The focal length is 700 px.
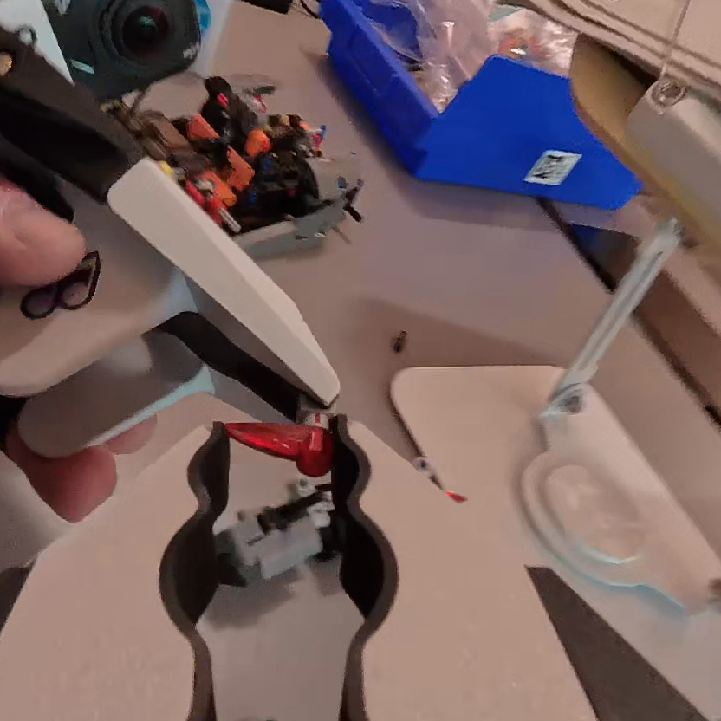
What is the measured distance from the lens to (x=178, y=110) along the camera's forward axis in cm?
51.6

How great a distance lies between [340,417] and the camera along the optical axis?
0.473ft

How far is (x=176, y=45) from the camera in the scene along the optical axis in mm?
248

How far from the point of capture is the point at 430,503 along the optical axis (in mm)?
106

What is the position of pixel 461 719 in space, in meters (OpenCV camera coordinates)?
(0.010, 0.038, 0.069)

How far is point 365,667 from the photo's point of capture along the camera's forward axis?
0.074 meters

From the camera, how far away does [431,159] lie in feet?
1.945

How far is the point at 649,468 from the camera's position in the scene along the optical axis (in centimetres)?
44.8

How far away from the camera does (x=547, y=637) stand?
0.081m

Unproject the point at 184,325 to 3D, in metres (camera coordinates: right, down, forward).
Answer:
(-0.045, -0.007, 0.175)

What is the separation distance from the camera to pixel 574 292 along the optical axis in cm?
58.9
